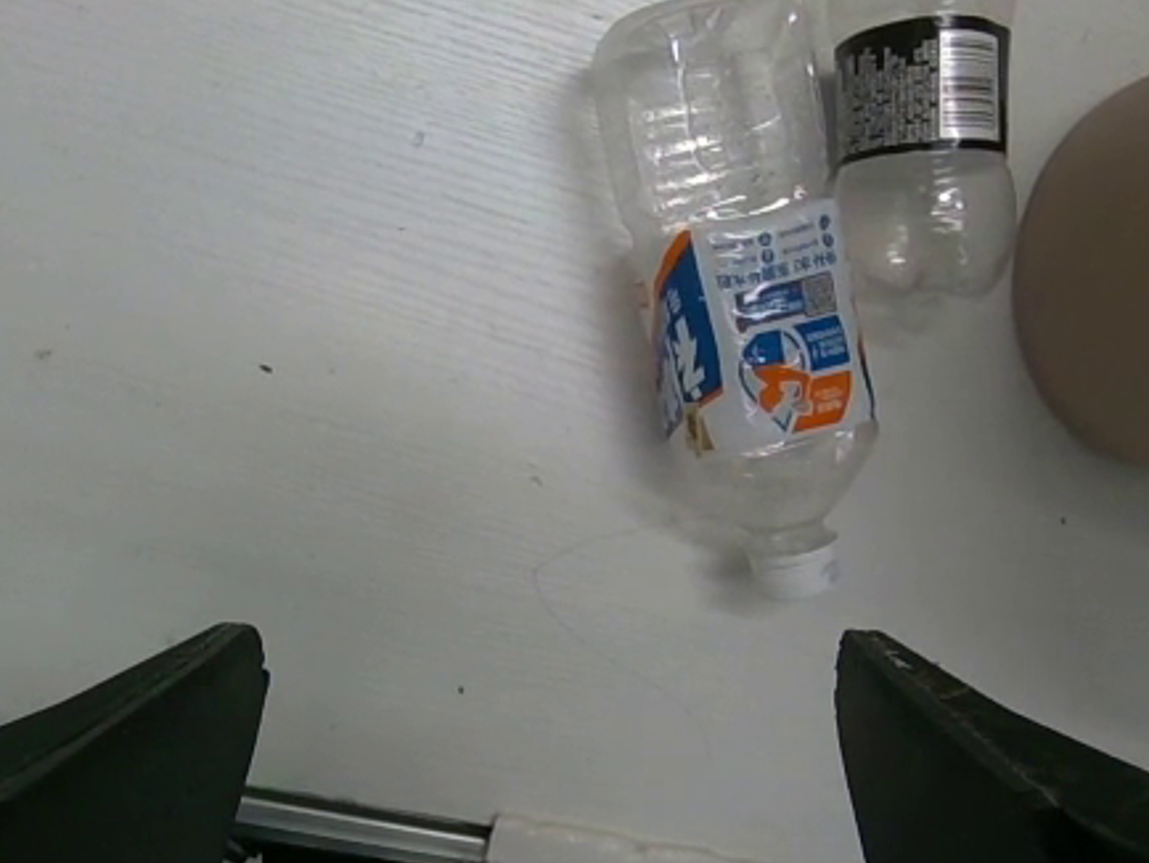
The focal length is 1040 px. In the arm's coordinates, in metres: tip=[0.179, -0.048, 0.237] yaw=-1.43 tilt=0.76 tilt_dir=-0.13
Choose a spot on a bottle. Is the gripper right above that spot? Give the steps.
Bottle: at (710, 112)
Going straight down, the gripper lands at: (415, 485)
Gap right in the image ~ 0.087 m
Gap up in the image ~ 0.118 m
Image right, in the arm's axes = (cos(yaw), sin(yaw)) = (cos(-1.43), sin(-1.43)) = (0.140, -0.990)
Image up, in the arm's axes = (-sin(yaw), cos(yaw)) = (0.990, 0.140)
Move = gap right * image right + gap up * image up = 0.087 * (0.140, -0.990) + 0.118 * (0.990, 0.140) = (0.129, -0.070) m
Target = tip + move = (0.179, -0.048) + (0.129, -0.070) = (0.308, -0.118) m
Length of the move = sqrt(0.129**2 + (-0.070)**2) = 0.147 m
Lined up (within 0.02 m)? 0.147 >= 0.02, so no
